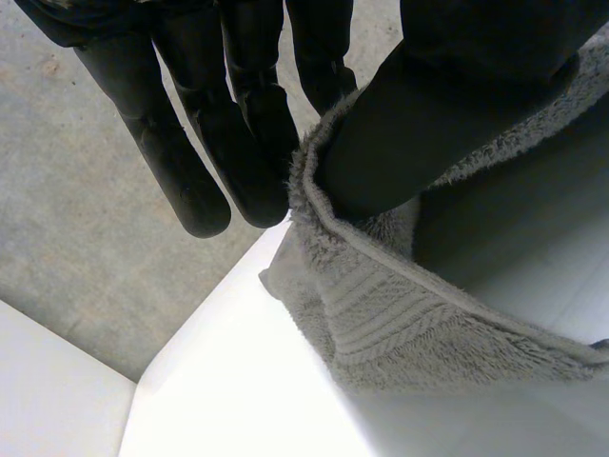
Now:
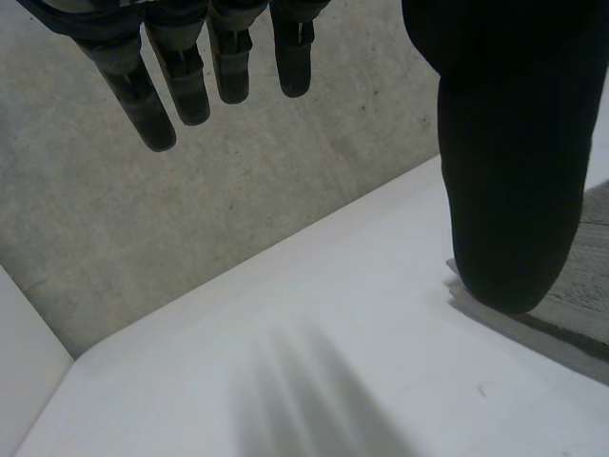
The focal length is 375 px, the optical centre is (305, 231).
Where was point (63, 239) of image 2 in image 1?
[80, 276]
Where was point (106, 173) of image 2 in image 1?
[94, 198]
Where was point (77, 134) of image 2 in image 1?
[51, 169]
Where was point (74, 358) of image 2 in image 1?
[136, 381]
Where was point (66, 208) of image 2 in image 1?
[70, 246]
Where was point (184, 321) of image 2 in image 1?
[222, 311]
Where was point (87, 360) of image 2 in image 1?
[147, 379]
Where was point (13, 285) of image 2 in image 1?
[52, 334]
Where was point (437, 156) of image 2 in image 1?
hidden
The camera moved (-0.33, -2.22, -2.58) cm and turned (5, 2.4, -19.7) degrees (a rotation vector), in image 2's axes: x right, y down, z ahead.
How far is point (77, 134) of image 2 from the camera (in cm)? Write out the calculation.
In image 1: (51, 169)
Lens distortion: small
Without the rotation = (51, 169) rotated by (-5, -2.4, 19.7) degrees = (64, 115)
Shift in y = 115 - 134 = -19 px
Pixels from centre = 115 - 231 = -116 px
Depth = (focal length × move down - pixels from centre × move ahead) / shift = (375 × (-2.22) - (-116) × (-2.58)) / (-19) = (-832.5 - 299.28) / (-19) = -1131.78 / (-19) = 59.6 cm
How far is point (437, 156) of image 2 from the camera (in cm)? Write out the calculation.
In image 1: hidden, so can't triangulate
Depth by eye ≈ 76.5 cm
